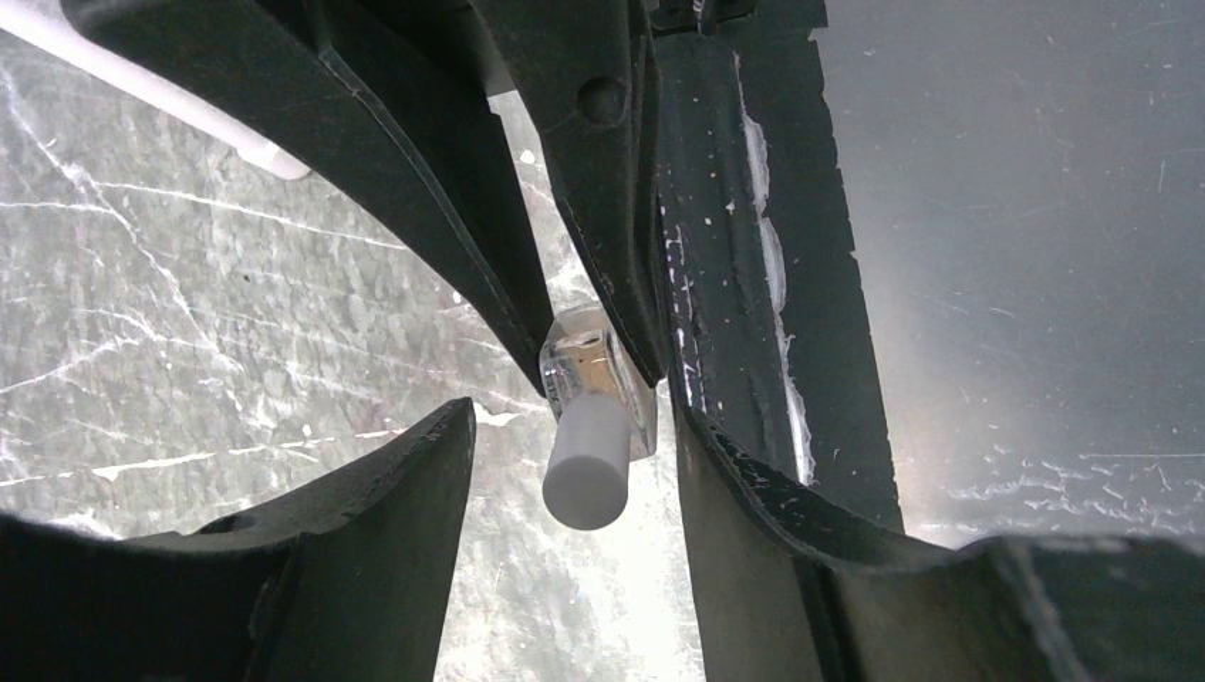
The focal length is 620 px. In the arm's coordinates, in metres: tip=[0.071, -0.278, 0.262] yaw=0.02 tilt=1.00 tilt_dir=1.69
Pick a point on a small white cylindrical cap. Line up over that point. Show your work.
Small white cylindrical cap: at (591, 448)
Going straight down, the gripper lands at: (575, 416)
Offset right in the image ≈ 0.010 m
Offset up in the image ≈ -0.006 m
Image right, in the arm's axes = (cos(yaw), sin(yaw)) = (cos(0.02), sin(0.02)) = (1.000, 0.020)
Image up, in the arm's axes = (-sin(yaw), cos(yaw)) = (-0.020, 1.000)
Move = offset right × image right + offset up × image up = 0.010 × (1.000, 0.020) + (-0.006) × (-0.020, 1.000) = (0.010, -0.006) m
Target = tip + move = (0.071, -0.278) + (0.010, -0.006) = (0.081, -0.284) m
Distance to move = √(0.010² + (-0.006)²) = 0.012 m
Lined up already (within 0.02 m)? 0.012 < 0.02, so yes
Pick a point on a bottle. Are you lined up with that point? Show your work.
Bottle: at (600, 394)
Going straight down, the gripper lands at: (575, 416)
Offset right in the image ≈ 0.007 m
Offset up in the image ≈ 0.005 m
Image right, in the arm's axes = (cos(yaw), sin(yaw)) = (cos(0.02), sin(0.02)) = (1.000, 0.020)
Image up, in the arm's axes = (-sin(yaw), cos(yaw)) = (-0.020, 1.000)
Move = offset right × image right + offset up × image up = 0.007 × (1.000, 0.020) + 0.005 × (-0.020, 1.000) = (0.007, 0.005) m
Target = tip + move = (0.071, -0.278) + (0.007, 0.005) = (0.078, -0.273) m
Distance to move = √(0.007² + 0.005²) = 0.009 m
Lined up (within 0.02 m)? 0.009 < 0.02, so yes
